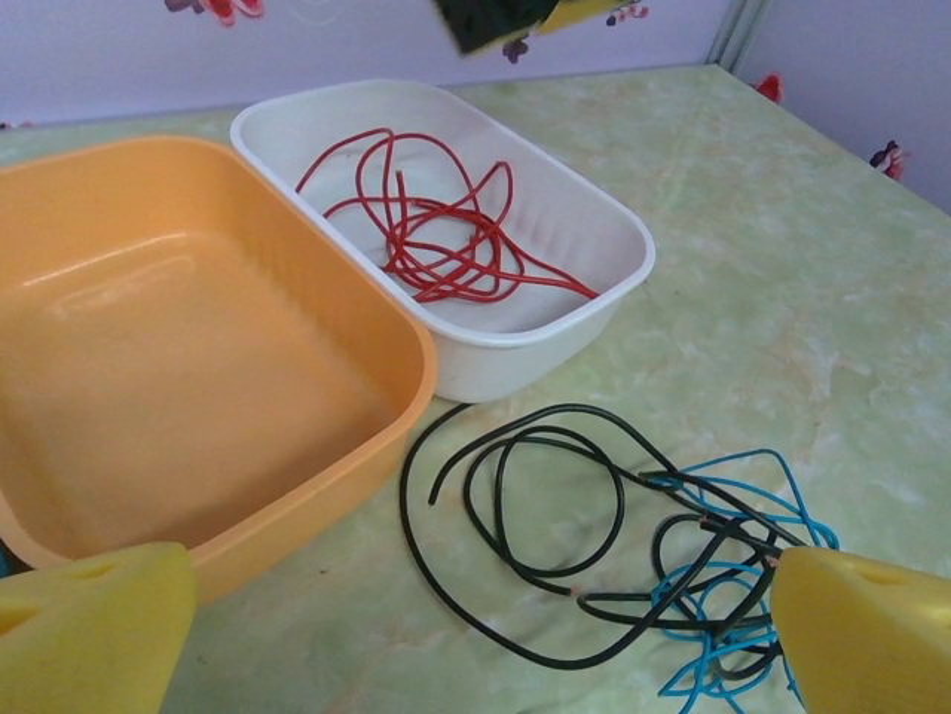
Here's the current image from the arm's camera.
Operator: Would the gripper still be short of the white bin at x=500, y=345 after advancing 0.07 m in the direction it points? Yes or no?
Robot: Yes.
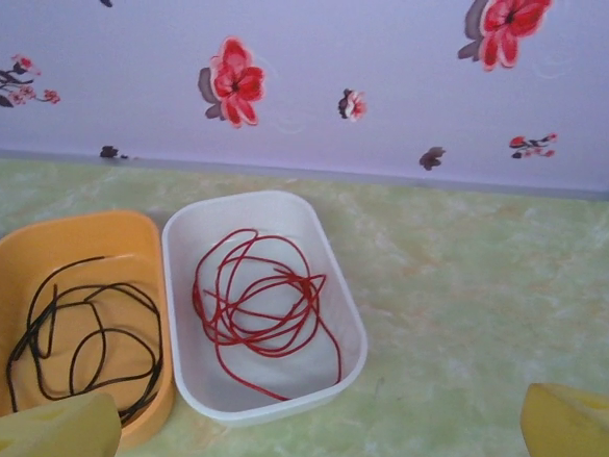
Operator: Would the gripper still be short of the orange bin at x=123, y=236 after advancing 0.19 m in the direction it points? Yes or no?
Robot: Yes.
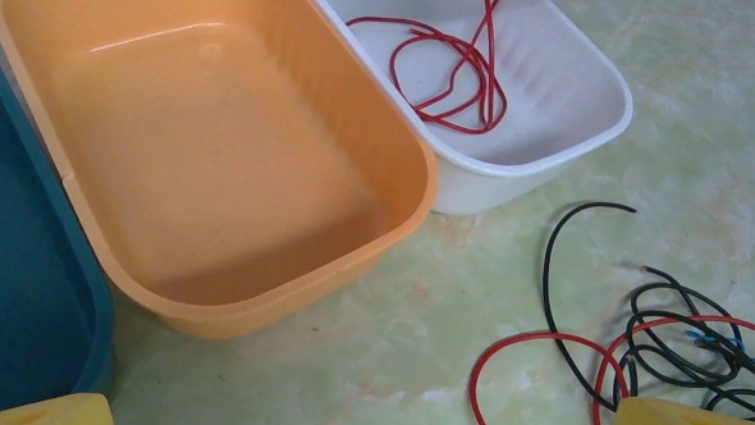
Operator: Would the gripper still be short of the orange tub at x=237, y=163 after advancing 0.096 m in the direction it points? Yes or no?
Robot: Yes.
